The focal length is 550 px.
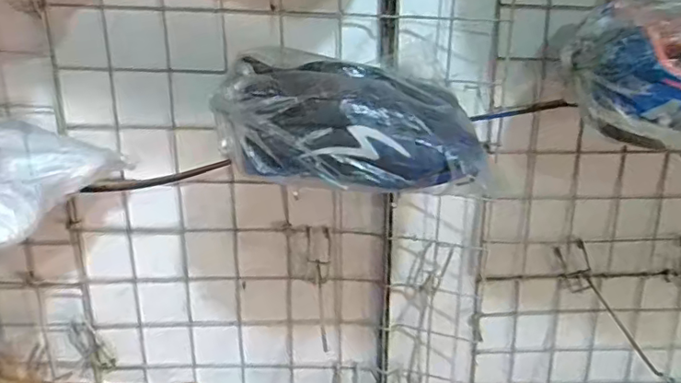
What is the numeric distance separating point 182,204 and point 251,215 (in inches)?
2.90

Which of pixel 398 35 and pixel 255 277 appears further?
pixel 255 277

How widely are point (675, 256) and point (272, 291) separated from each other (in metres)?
0.466

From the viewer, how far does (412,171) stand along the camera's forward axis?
40.2 cm

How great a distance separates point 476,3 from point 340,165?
229mm

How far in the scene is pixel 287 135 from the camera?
415 mm

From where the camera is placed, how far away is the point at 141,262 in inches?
25.09

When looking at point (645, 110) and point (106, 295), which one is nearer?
point (645, 110)

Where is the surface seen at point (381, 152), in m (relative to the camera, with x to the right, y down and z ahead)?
(0.031, -0.030, 0.405)

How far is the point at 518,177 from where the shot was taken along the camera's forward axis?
0.578 m

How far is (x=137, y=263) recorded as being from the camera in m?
0.638

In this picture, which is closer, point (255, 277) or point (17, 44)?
point (17, 44)

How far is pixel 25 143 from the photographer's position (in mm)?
490

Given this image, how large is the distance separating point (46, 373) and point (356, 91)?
20.22 inches

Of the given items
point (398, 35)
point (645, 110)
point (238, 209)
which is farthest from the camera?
point (238, 209)

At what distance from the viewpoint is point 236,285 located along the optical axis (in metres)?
0.647

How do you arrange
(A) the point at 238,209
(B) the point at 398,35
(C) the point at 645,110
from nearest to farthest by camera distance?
(C) the point at 645,110, (B) the point at 398,35, (A) the point at 238,209

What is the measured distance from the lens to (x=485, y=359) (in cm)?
67.6

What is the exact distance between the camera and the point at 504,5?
0.511m

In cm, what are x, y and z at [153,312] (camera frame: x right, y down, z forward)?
(-21.1, 13.5, 66.0)

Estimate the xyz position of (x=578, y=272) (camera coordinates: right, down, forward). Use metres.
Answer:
(0.272, 0.092, 0.624)

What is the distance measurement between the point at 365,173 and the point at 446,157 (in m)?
0.060

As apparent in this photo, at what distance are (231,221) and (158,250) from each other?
9.0cm
